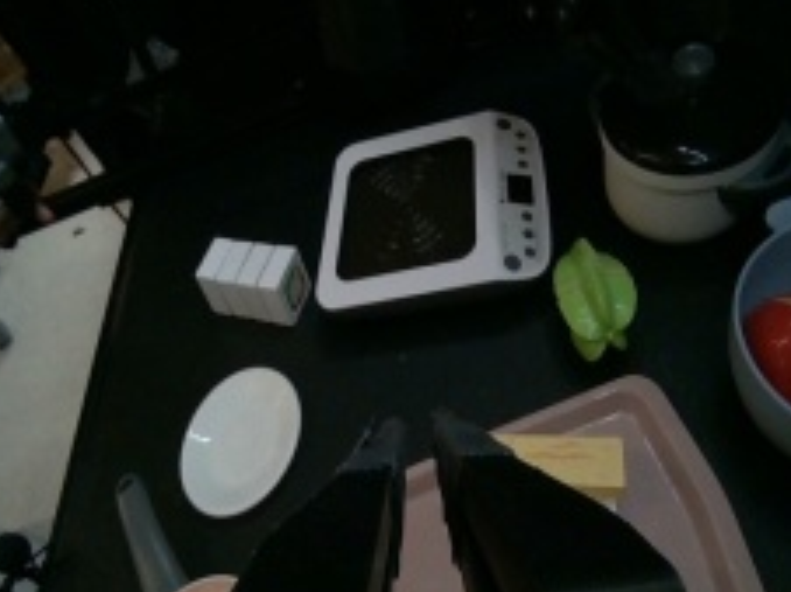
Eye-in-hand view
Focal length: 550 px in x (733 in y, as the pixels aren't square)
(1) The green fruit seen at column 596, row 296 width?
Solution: From the image, the width of the green fruit seen at column 596, row 296 is estimated at 1.9 inches.
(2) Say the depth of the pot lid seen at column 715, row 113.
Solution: In this image, the depth of the pot lid seen at column 715, row 113 is roughly 14.1 inches.
